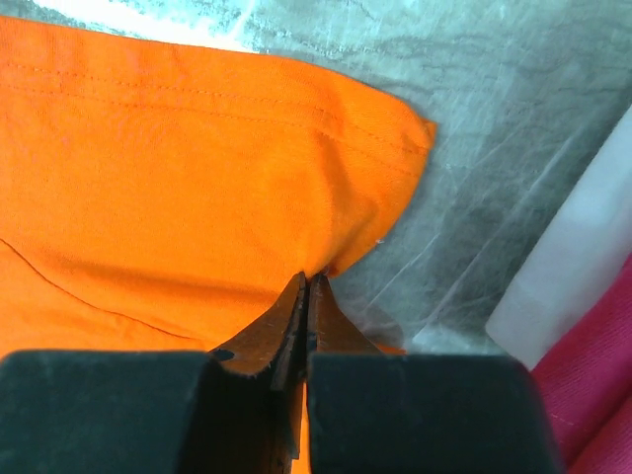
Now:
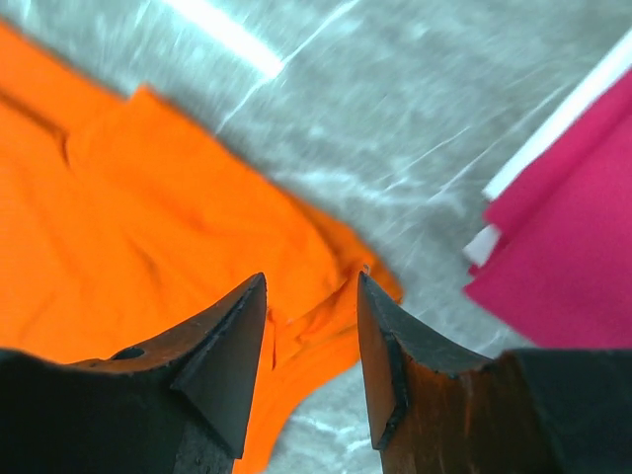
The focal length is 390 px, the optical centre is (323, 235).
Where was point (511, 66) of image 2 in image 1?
[476, 130]
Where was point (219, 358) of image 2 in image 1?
on the gripper
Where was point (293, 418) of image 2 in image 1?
out of view
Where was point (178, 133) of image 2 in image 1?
hidden
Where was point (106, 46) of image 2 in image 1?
out of view
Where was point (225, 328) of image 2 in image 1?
on the gripper
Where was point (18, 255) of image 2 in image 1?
out of view
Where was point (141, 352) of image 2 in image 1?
on the gripper
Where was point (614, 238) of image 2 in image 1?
out of view
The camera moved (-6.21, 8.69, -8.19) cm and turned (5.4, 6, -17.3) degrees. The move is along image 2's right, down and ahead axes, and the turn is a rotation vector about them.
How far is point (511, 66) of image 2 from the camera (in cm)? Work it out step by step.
Same point in image 1: (476, 130)
Lens distortion: small
Corrected for the turn = (476, 130) rotated by (-5.4, -6, 17.3) degrees = (447, 212)
Shift in y = 212 - 66 = 146 px
Pixels from centre = 212 - 235 = -23 px
Depth = (focal length · move down - pixels from centre · move ahead) / shift = (390 · 8.69 - (-23) · (-8.19)) / 146 = (3389.1 - 188.37) / 146 = 3200.73 / 146 = 21.9 cm
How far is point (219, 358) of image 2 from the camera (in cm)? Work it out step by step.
Same point in image 1: it moves with the camera, so can't triangulate
Depth by eye ≈ 8.6 cm
